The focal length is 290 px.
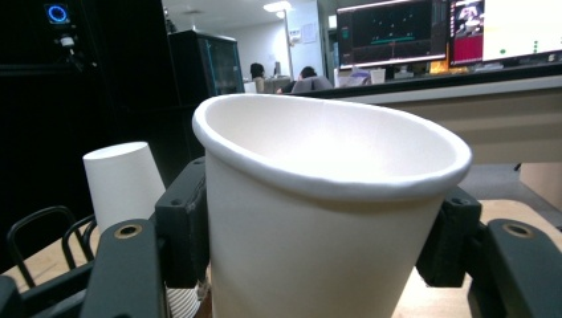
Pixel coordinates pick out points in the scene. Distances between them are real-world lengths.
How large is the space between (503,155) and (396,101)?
578mm

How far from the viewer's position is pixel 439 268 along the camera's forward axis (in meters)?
0.075

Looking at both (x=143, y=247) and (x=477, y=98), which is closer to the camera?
(x=143, y=247)

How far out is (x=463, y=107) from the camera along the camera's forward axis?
1.375 metres

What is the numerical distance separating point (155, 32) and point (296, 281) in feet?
4.758

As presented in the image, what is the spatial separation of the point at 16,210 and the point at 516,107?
2098mm

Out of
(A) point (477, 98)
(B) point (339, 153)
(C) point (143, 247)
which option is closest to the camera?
(C) point (143, 247)

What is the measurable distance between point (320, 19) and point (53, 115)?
13.862 feet

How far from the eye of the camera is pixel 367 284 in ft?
0.198

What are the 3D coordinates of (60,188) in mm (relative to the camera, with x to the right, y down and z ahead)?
(-908, 125, 1181)

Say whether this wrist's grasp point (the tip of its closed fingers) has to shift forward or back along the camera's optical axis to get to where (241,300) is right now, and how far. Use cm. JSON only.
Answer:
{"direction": "back", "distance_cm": 4.2}

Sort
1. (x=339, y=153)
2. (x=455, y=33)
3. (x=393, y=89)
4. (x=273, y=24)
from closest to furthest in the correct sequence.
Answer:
1. (x=339, y=153)
2. (x=393, y=89)
3. (x=455, y=33)
4. (x=273, y=24)

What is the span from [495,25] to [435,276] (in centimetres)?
195.3

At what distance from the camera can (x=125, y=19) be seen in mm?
1252

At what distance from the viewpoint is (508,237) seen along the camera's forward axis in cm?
6.2

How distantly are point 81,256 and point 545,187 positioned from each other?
2141mm

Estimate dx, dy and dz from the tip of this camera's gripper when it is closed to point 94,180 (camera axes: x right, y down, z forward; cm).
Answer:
(-16.6, 1.2, 13.1)

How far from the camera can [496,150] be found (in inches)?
54.92

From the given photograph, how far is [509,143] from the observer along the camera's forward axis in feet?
4.509

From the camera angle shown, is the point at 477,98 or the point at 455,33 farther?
the point at 455,33

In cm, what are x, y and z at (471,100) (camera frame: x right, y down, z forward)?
(90.7, -27.9, 135.8)

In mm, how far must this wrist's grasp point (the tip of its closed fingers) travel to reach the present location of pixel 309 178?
64

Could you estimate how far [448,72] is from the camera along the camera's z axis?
5.431 feet

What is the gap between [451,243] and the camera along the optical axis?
73 mm

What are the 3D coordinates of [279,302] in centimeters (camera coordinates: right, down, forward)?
(0.0, 3.2, 6.4)

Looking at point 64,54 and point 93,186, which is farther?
point 64,54

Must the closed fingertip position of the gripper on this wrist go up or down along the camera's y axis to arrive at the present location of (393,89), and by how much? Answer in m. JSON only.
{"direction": "up", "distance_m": 0.263}
